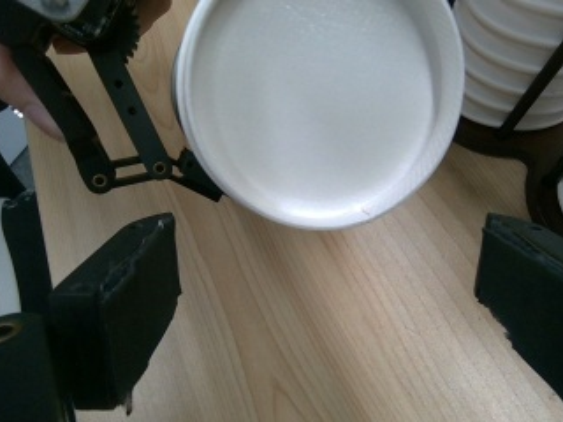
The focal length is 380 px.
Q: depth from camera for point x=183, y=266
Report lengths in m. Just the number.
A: 0.225
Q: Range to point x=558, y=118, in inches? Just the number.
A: 8.3
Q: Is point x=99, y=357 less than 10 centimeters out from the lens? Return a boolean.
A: True
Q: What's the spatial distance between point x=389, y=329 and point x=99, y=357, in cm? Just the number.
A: 16.2
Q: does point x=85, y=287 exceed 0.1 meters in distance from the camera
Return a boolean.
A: False
